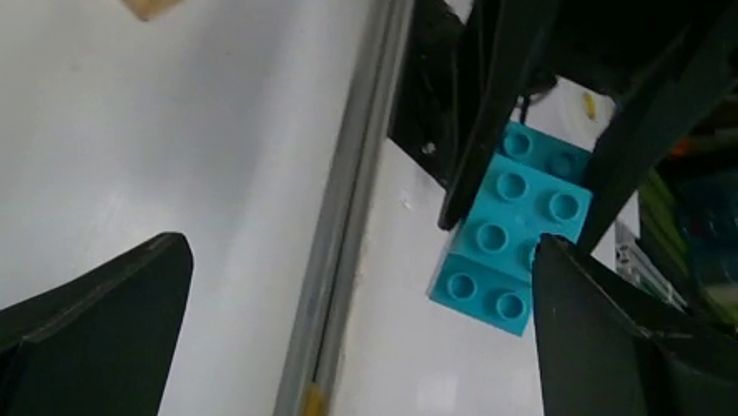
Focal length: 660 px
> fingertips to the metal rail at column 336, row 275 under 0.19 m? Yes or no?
No
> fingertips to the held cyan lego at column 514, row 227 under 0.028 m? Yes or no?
No
